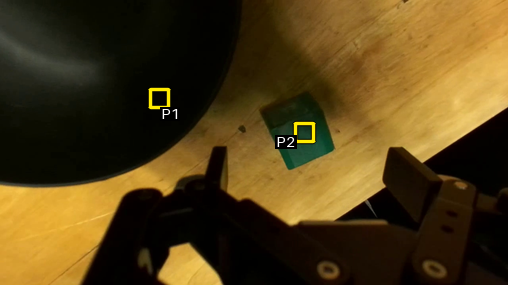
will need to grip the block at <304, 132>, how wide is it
1.5 inches.
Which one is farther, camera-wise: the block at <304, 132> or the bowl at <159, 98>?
The block.
